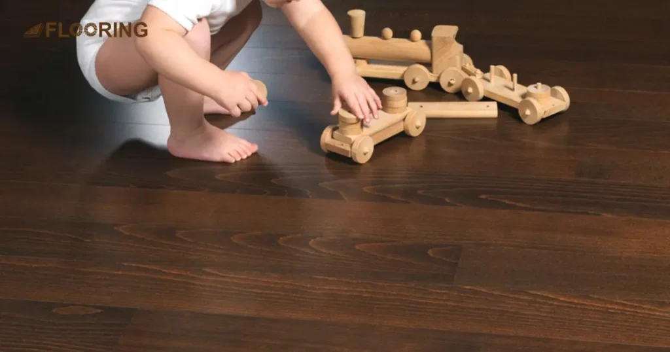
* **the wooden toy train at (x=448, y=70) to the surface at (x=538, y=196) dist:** 0.33m
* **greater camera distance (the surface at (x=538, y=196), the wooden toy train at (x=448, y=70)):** the wooden toy train at (x=448, y=70)
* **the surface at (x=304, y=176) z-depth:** 1.64m
